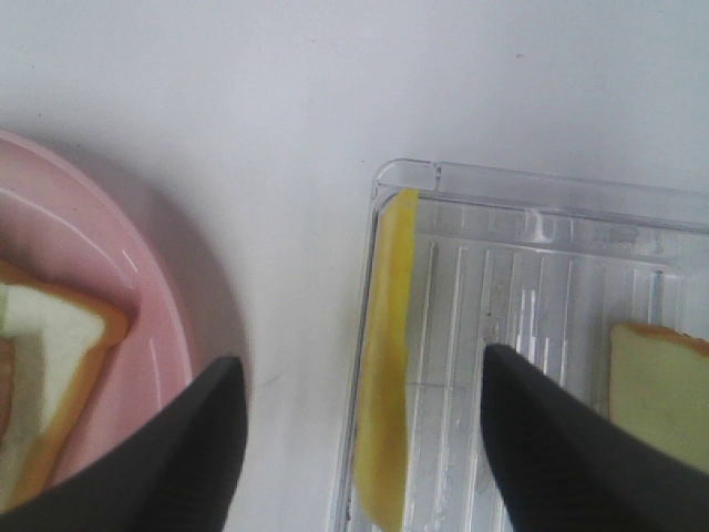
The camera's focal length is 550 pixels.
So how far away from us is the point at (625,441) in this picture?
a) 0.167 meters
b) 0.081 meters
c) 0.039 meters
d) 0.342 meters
b) 0.081 meters
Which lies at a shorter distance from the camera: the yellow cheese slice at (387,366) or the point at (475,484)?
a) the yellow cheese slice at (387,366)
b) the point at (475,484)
a) the yellow cheese slice at (387,366)
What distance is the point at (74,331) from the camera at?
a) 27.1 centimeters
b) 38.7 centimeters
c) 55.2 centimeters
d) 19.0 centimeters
d) 19.0 centimeters
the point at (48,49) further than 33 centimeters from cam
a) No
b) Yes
a) No
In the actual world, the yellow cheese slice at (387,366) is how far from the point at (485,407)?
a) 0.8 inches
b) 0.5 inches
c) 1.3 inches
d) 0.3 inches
c) 1.3 inches
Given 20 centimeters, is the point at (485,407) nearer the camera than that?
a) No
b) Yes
b) Yes
